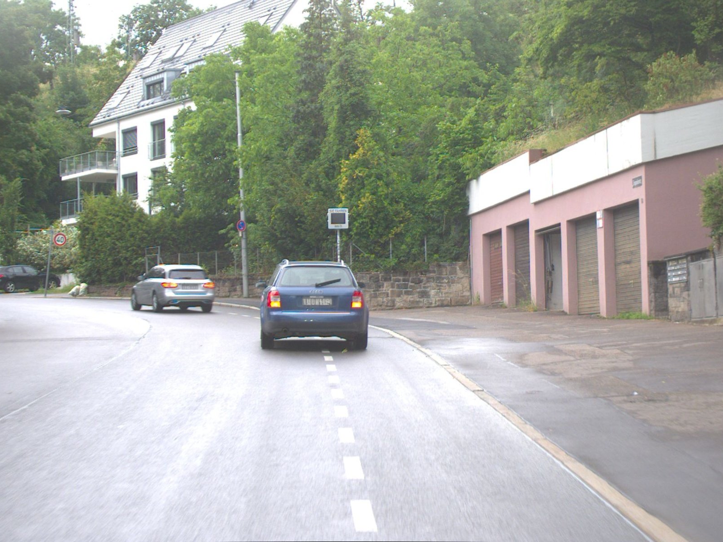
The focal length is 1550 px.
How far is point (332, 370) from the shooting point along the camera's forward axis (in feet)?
64.7

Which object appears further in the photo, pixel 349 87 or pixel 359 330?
pixel 349 87

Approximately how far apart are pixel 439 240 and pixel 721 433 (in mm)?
36854

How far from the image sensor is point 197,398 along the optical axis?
1602cm

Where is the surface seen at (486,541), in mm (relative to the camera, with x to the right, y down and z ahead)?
(656, 1407, 8118)

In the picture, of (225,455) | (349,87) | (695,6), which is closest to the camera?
(225,455)

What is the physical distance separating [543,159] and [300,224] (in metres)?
13.9

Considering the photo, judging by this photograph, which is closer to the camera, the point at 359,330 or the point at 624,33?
the point at 359,330

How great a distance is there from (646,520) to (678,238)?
2403cm

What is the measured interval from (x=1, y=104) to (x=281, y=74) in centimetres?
1383

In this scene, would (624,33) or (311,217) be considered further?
(311,217)

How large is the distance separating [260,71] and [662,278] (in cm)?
3982

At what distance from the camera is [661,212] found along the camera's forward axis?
3207cm

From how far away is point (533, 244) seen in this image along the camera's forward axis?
43195 millimetres

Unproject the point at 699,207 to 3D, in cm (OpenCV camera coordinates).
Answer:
(700, -131, 3215)

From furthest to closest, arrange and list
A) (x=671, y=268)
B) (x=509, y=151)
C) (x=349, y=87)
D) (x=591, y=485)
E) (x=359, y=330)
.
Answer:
(x=349, y=87), (x=509, y=151), (x=671, y=268), (x=359, y=330), (x=591, y=485)

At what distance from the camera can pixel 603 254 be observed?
3671 centimetres

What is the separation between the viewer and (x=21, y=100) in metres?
48.2

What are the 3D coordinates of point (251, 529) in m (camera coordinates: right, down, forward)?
(-0.60, 1.39, 8.40)

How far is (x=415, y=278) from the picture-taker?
4852 cm

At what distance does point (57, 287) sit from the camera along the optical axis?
77171mm

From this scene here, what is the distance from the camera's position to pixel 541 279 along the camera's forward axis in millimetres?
40788

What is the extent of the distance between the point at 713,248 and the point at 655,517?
2428cm
